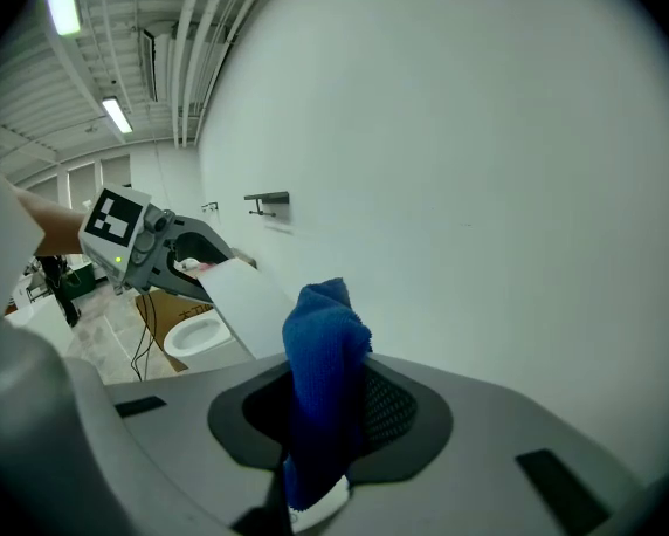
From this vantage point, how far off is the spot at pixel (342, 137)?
Close to 0.428m.
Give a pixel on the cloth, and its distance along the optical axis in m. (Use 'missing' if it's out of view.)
(323, 365), 0.069m
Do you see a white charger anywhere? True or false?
False.
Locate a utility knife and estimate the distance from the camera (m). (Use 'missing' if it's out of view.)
missing
